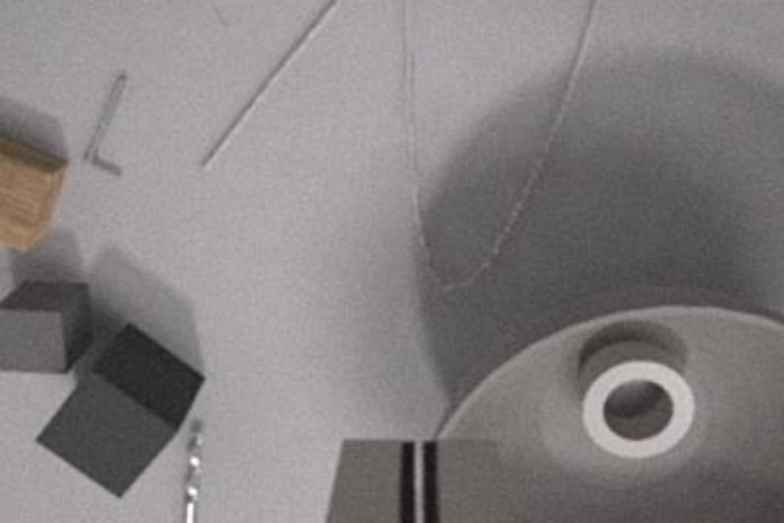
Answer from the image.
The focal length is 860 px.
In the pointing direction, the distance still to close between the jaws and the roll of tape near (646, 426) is 25 cm.
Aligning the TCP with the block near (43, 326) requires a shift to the left.
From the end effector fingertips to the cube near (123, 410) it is 29 cm.
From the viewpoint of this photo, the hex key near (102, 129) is 39 cm away.
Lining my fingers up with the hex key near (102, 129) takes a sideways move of 14 cm to the left.
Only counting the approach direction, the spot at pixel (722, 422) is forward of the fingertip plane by 26 cm.
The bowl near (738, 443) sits 34 cm from the gripper's fingertips.
